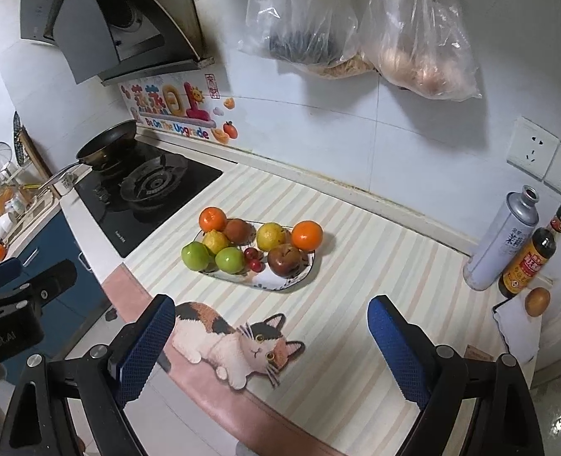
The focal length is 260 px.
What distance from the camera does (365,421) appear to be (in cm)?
30.9

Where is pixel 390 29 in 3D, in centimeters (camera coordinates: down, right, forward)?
(-24.6, 14.1, 22.8)

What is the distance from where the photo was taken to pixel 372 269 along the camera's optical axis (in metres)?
0.50

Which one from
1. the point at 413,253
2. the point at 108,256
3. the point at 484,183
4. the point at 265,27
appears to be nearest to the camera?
the point at 265,27

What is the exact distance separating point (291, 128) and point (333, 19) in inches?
12.72

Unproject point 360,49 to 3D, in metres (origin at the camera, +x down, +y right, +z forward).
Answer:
(-0.278, 0.129, 0.318)

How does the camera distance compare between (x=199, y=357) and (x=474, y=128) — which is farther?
(x=199, y=357)

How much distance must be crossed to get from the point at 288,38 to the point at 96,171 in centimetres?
98.4

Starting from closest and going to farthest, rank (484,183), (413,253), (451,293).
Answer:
(484,183) < (451,293) < (413,253)

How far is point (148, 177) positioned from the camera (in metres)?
0.79

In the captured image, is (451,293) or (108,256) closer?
(451,293)

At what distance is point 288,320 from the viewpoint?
0.45 metres

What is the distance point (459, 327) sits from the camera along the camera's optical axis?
38.1cm

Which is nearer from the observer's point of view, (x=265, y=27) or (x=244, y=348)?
(x=265, y=27)

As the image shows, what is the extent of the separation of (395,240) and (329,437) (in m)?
0.42

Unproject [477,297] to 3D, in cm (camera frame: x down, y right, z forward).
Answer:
(14.7, 41.8, 41.1)

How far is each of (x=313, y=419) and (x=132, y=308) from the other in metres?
0.44

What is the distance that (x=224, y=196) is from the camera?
2.308ft

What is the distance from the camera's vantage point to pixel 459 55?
201 mm

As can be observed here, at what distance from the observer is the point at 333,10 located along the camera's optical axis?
0.875 feet

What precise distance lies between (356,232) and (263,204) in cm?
24.8

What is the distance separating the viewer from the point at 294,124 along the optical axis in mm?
577
